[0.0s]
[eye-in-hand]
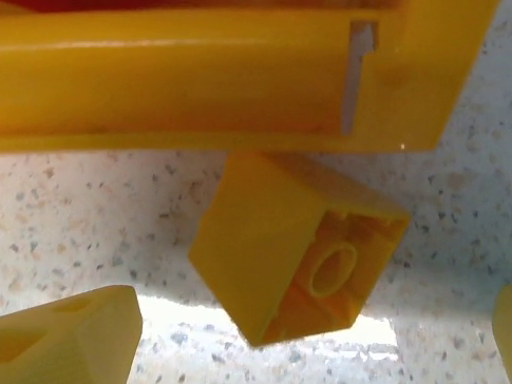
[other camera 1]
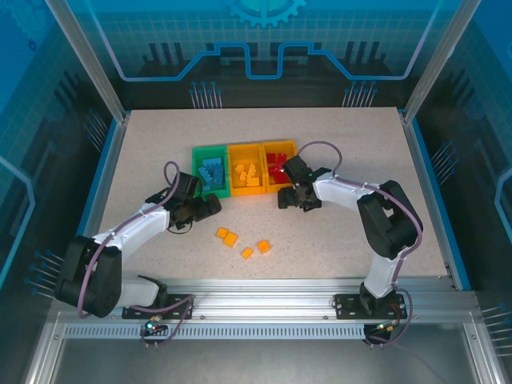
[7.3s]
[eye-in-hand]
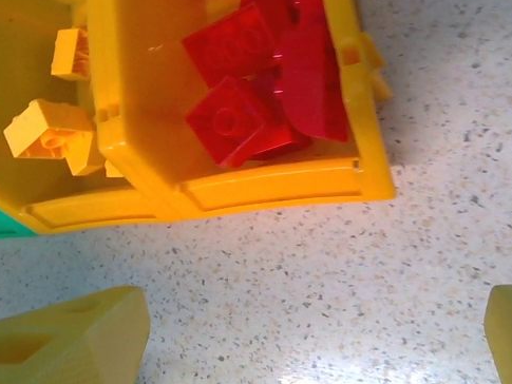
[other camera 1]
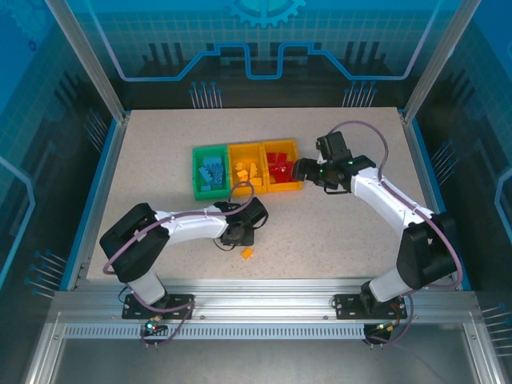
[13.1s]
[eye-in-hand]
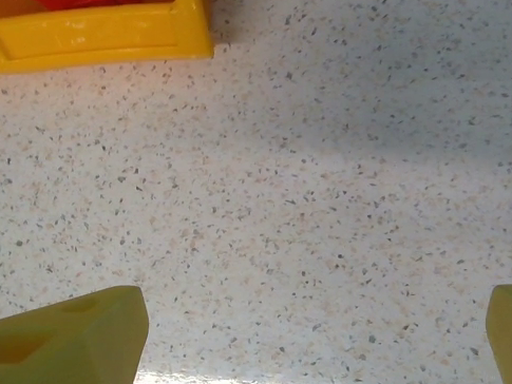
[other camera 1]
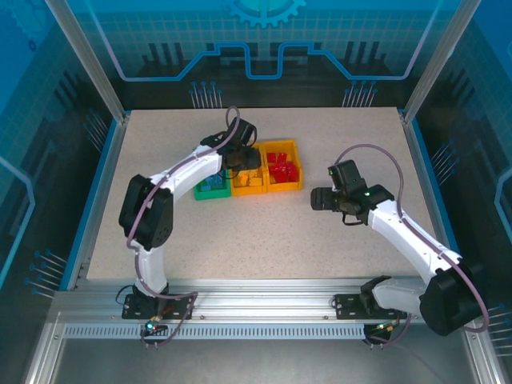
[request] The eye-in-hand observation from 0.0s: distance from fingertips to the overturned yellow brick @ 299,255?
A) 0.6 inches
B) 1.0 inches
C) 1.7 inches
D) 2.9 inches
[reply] B
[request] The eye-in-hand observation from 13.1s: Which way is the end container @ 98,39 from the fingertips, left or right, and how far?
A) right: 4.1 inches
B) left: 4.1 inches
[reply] B
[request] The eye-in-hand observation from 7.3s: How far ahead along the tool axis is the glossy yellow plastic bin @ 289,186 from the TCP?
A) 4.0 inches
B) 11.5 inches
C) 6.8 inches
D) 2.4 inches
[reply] A
